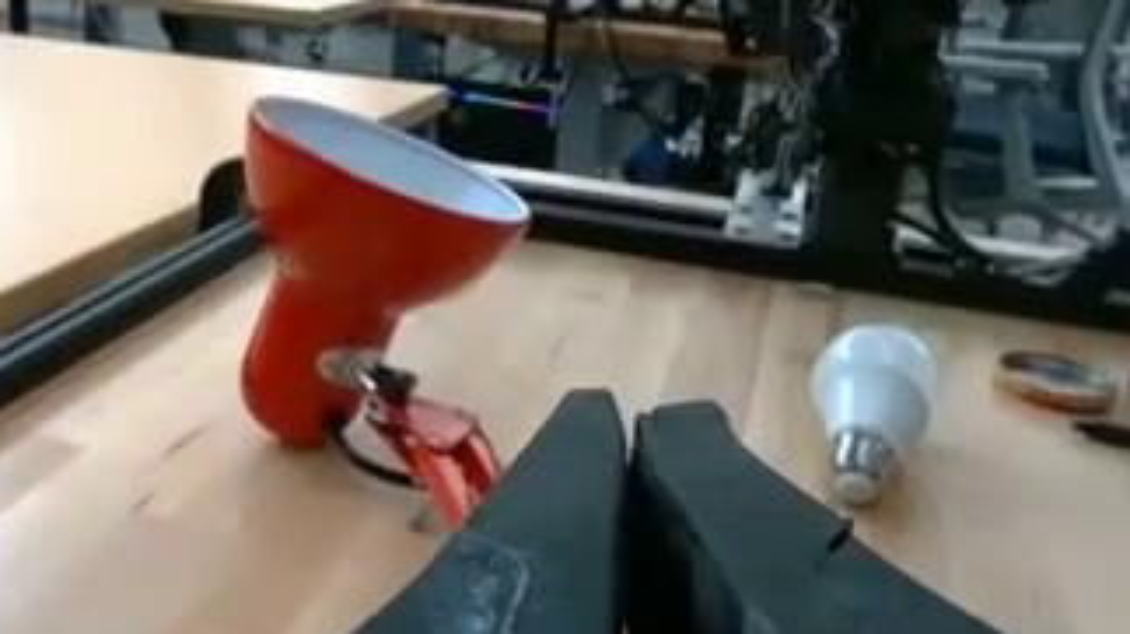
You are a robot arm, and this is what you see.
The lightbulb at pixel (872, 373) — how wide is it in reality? 4.6 cm
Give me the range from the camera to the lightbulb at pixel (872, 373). 50.6 cm
